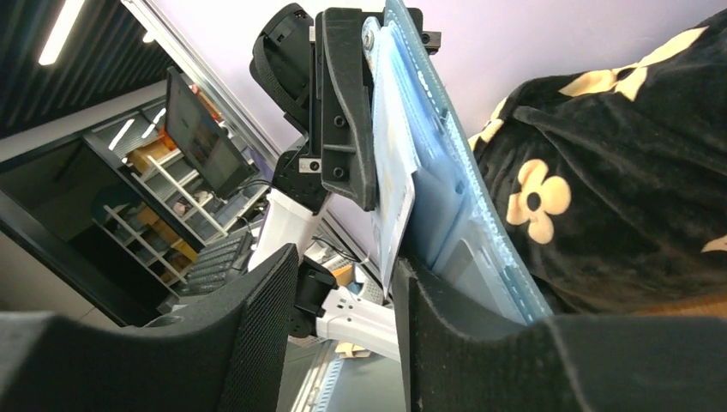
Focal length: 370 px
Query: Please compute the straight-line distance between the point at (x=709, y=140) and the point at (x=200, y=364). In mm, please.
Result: 499 mm
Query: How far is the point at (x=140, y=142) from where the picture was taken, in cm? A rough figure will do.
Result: 430 cm
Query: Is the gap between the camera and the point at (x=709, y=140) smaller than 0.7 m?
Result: yes
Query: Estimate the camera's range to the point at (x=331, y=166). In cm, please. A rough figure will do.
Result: 21 cm
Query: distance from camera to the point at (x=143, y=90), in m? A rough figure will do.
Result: 4.48 m
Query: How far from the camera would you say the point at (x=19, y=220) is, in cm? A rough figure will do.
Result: 324 cm
